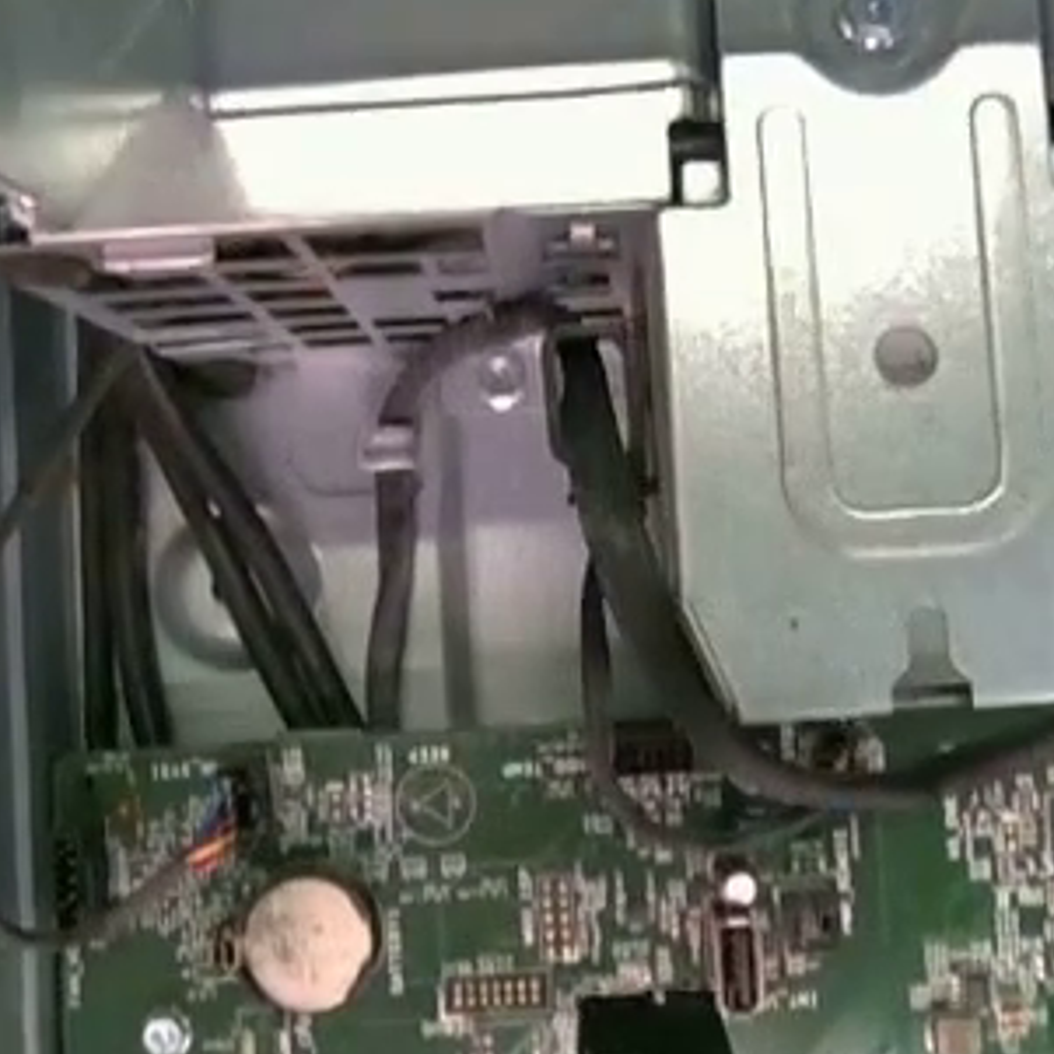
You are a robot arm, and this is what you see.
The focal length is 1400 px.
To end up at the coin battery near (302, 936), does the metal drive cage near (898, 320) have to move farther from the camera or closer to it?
Farther
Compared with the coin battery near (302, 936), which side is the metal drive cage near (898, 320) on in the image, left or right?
Right
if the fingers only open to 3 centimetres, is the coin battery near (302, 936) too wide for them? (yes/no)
No
